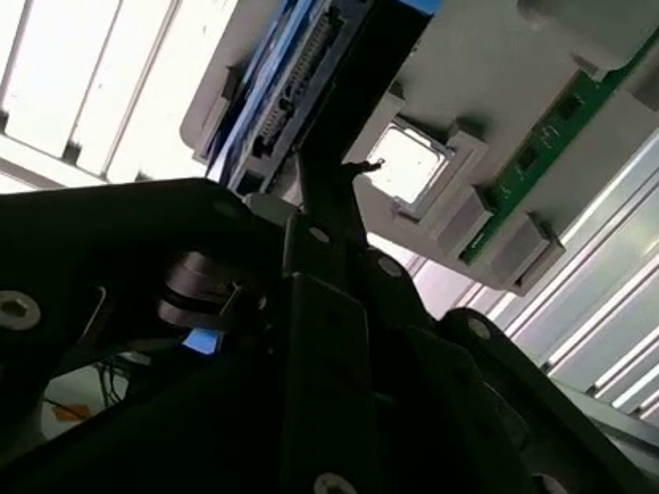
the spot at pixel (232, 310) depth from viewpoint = 11.1 cm
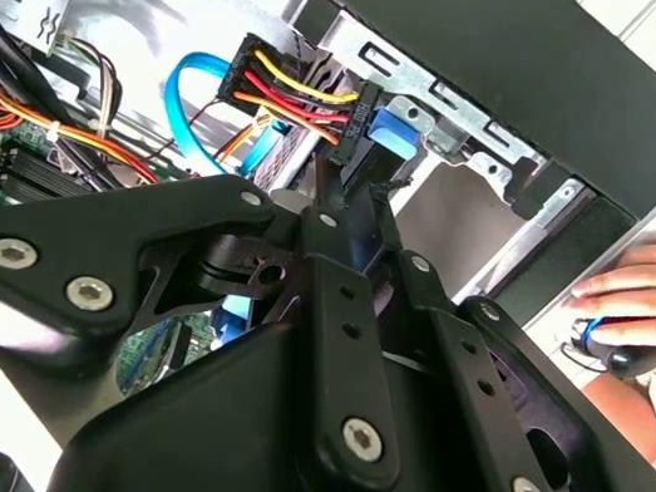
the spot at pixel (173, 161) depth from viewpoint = 32.9 cm
